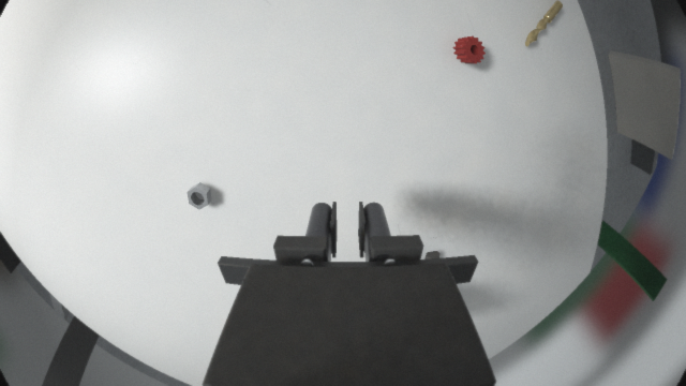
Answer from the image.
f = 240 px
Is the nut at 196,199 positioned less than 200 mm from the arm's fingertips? yes
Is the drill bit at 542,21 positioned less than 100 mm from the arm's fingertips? no
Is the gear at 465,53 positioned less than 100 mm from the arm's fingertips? no
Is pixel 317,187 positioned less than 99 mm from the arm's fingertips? yes
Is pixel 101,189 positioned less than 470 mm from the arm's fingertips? yes
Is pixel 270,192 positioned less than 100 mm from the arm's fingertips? yes
